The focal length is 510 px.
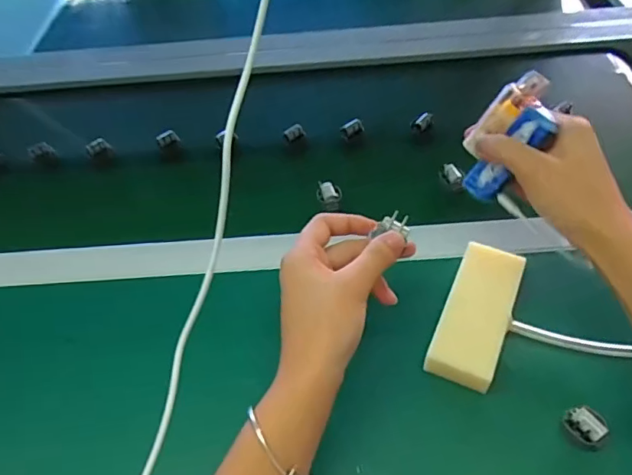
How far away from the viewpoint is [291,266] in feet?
1.168

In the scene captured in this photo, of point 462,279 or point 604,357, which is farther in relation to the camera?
point 462,279

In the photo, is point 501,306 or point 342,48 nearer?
point 501,306

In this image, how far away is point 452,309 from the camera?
401mm

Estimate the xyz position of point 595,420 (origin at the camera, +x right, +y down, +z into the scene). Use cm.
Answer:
(19.8, 12.9, 35.7)

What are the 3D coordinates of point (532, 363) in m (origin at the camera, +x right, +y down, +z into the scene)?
(0.168, 0.098, 0.393)

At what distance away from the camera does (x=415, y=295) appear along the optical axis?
0.440 m

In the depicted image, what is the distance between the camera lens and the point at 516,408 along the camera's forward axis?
1.258 ft

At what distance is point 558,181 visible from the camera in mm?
361

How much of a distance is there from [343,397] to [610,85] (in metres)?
0.579

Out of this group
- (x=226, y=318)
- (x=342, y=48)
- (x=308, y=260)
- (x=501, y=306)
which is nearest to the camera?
(x=308, y=260)

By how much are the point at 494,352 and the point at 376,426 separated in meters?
0.106

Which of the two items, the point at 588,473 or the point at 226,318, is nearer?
the point at 588,473

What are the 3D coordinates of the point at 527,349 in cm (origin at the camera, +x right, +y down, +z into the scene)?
(16.7, 8.8, 39.8)

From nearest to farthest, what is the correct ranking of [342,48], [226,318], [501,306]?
[501,306], [226,318], [342,48]

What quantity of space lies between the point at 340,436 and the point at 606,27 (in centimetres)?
68.1

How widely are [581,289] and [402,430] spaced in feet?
0.568

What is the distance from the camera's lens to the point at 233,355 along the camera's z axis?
473 mm

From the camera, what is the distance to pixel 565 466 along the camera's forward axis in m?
0.359

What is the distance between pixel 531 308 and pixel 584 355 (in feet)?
0.171

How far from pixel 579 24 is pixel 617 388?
0.582 metres

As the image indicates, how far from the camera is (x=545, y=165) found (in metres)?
0.363

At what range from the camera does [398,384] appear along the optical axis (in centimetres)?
39.8
